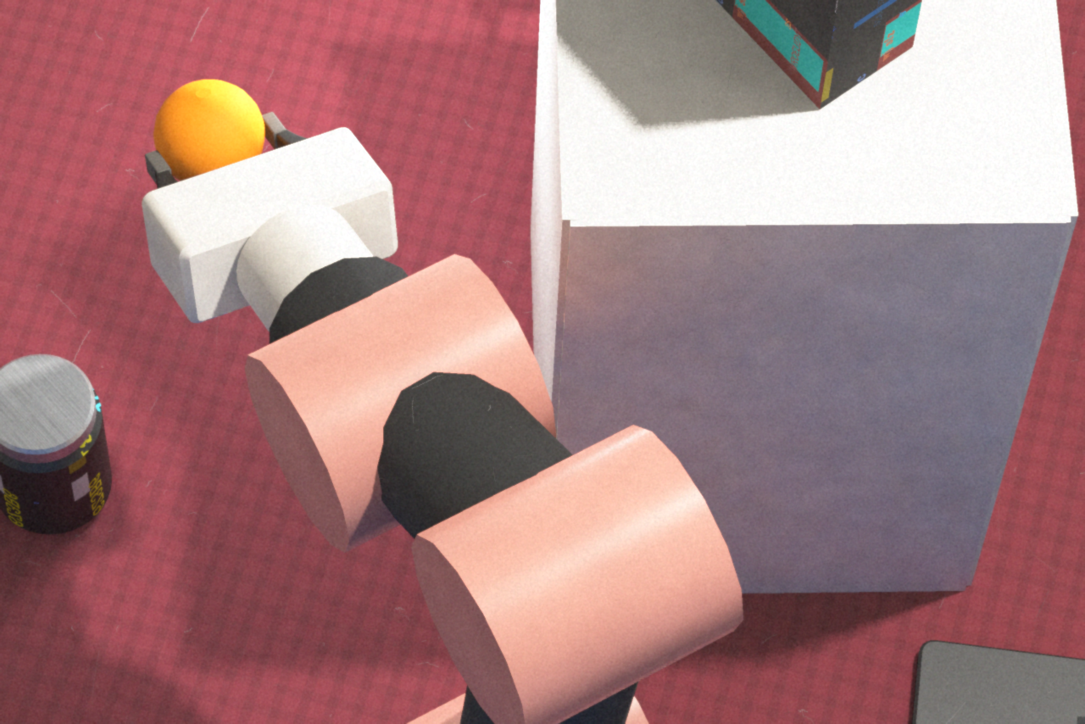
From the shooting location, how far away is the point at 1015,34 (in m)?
2.00

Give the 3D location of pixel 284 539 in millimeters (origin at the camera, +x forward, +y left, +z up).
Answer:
(2331, 154, -106)

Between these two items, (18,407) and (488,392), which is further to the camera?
(18,407)

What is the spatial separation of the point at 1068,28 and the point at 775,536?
0.46 metres

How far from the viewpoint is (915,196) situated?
1.95 metres

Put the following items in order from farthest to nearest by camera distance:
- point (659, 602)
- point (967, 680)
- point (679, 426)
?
1. point (967, 680)
2. point (679, 426)
3. point (659, 602)

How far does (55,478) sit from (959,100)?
1.971ft

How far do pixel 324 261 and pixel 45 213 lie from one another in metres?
0.50

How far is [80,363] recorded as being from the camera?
2.38 m

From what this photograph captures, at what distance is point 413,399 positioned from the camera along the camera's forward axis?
74.02 inches

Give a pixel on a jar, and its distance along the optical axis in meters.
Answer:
(51,446), 2.236 meters

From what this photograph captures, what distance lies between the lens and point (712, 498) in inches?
86.94

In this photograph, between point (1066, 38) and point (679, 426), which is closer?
point (679, 426)

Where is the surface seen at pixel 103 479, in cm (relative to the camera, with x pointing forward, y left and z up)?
(230.9, 25.9, -6.9)

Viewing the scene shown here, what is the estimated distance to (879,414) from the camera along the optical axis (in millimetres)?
2123

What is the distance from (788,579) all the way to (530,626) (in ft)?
1.83

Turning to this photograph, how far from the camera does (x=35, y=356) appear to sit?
2.26 m

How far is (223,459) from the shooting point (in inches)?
92.70
